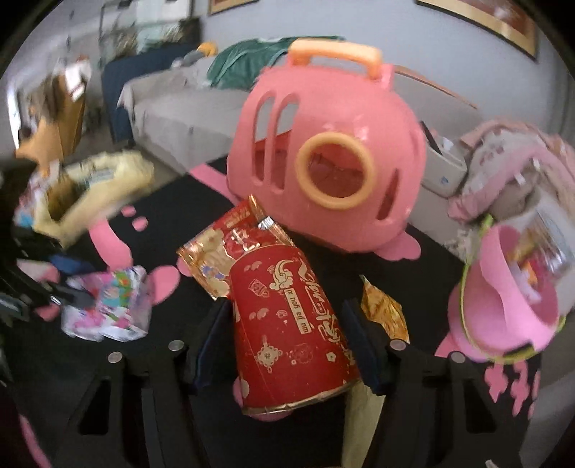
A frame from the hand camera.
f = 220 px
Prompt: 5.2 cm — is the surface at x=200, y=412 closer than that to the camera? Return a boolean.
Response: False

Prompt: In this image, is the surface at x=230, y=364 over 10 cm away from the camera? Return a boolean.
Response: True

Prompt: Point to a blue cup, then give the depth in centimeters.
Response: I can't tell, because I don't see any blue cup.

Prompt: What's the distance from my viewpoint to the red paper cup? Answer in a sentence.
Response: Looking through the camera, the red paper cup is about 9.5 cm away.

